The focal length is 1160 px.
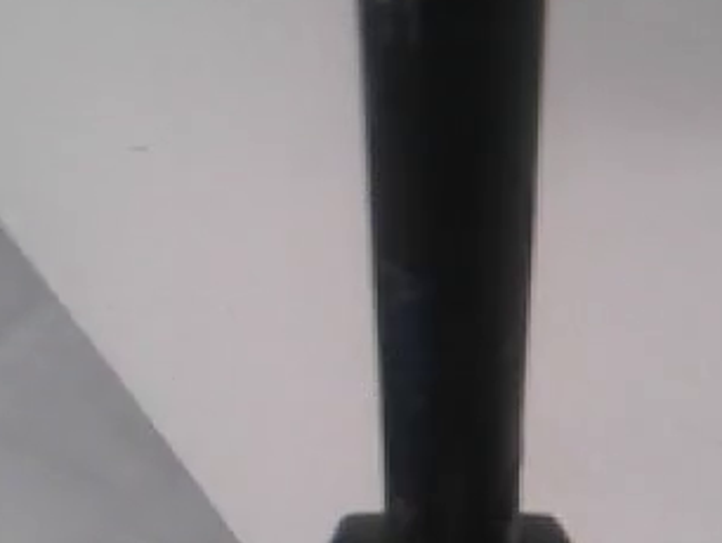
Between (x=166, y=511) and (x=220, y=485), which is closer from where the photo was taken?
(x=220, y=485)

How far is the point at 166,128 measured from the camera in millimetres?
225

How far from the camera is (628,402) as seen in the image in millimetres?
187

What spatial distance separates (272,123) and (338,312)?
1.79 inches

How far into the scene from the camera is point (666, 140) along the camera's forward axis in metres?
0.15

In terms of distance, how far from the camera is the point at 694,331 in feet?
0.55

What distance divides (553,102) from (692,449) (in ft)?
0.21

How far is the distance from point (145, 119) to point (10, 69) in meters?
0.04

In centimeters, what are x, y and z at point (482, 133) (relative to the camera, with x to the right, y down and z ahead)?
(0.9, -1.0, 8.2)

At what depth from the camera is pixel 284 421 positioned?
0.923 feet

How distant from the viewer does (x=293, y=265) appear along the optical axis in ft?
0.75

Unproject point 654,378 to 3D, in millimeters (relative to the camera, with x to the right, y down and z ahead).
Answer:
(46, 17, 179)

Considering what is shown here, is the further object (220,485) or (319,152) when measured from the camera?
(220,485)

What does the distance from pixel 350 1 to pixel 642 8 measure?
4.8cm

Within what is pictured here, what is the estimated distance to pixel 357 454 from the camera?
0.27 m

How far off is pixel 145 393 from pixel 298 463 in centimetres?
6.0

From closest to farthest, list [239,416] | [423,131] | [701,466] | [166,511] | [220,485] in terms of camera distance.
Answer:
[423,131] < [701,466] < [239,416] < [220,485] < [166,511]

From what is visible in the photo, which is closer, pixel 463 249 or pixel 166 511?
pixel 463 249

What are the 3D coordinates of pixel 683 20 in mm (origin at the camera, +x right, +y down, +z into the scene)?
(38, -29, 134)

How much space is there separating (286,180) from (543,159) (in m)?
0.06

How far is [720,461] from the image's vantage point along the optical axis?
181 millimetres

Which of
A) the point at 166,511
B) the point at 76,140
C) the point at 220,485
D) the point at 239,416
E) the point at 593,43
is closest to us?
the point at 593,43

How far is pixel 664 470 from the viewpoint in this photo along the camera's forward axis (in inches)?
7.61
